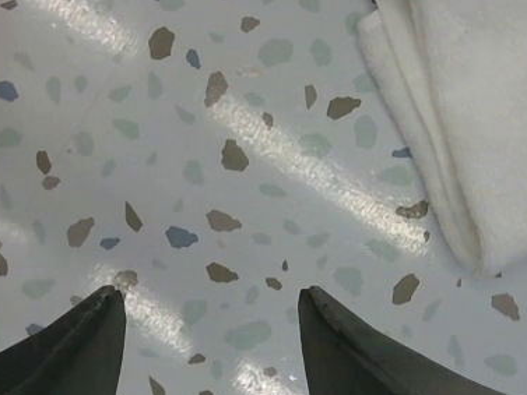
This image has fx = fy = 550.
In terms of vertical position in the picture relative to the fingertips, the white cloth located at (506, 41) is further up.
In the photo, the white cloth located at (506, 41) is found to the right of the gripper.
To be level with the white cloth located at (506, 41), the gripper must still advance 7.1 in.
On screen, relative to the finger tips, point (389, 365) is lower.
